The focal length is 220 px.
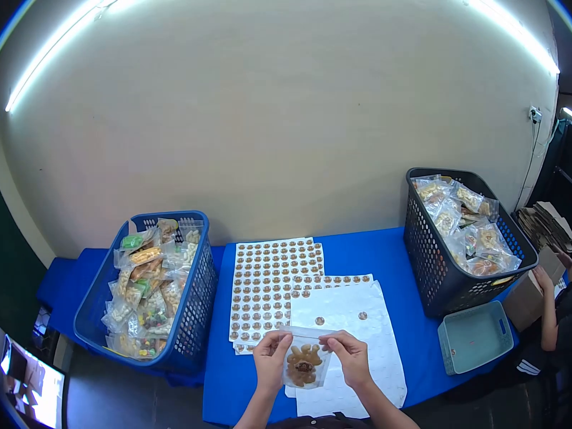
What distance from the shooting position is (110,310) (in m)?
0.534

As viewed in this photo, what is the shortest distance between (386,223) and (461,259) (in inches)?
19.30

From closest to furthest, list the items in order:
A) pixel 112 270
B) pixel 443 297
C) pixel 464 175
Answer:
pixel 443 297 → pixel 112 270 → pixel 464 175

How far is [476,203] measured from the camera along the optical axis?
63.1cm

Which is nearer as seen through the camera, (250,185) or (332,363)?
(332,363)

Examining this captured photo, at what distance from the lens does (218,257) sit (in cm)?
97.8

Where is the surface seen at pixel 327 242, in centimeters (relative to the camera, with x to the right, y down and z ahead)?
(19.1, 12.8, 100.1)

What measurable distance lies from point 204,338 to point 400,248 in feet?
2.956

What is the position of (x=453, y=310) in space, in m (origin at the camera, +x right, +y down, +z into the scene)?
(0.586, 0.336, 0.547)

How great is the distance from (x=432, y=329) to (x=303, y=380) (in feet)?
1.893

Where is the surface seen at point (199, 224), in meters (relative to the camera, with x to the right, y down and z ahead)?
(-0.314, 0.037, 0.757)

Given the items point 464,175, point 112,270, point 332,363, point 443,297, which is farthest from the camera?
point 464,175

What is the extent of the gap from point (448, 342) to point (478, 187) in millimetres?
702

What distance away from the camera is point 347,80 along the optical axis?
64.6 centimetres

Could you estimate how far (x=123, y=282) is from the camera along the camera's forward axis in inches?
22.91

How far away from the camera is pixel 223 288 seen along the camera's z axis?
2.661ft

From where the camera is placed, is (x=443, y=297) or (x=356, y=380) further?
(x=443, y=297)

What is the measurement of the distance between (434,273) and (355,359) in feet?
1.484

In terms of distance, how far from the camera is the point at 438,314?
0.591m

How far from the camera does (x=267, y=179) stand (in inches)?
32.95

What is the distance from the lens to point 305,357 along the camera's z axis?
1.080 feet

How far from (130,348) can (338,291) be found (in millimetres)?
765

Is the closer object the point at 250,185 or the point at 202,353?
the point at 202,353
